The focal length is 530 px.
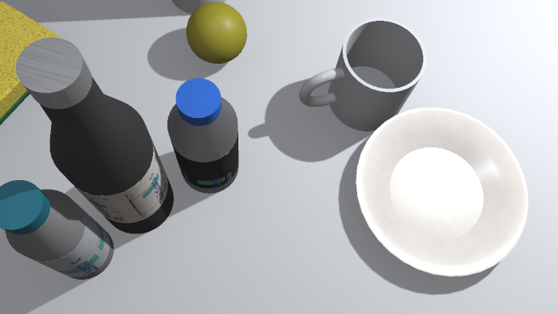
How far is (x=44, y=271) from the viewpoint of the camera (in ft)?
1.454

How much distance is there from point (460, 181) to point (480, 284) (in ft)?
0.310

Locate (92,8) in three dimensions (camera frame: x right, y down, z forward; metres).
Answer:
(-0.186, -0.148, 0.535)

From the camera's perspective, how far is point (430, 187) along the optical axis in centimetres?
48.6

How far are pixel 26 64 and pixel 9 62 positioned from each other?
0.851 feet

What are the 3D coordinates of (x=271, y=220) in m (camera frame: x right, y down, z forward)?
(-0.007, 0.056, 0.470)

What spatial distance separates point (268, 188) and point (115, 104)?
0.642 feet

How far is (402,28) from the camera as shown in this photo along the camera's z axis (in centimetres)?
45.7

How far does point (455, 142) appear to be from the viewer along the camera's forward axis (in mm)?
500

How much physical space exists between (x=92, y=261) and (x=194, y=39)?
21.1cm

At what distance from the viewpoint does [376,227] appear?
0.455m

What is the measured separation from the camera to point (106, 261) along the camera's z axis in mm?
439

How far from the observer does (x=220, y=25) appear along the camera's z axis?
1.555 ft

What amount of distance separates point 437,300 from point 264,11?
328mm

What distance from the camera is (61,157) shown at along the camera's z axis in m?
0.317

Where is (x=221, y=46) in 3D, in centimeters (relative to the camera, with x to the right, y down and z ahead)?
(-5.2, -10.0, 48.0)

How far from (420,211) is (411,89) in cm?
11.2

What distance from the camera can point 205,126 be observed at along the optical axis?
0.368 meters
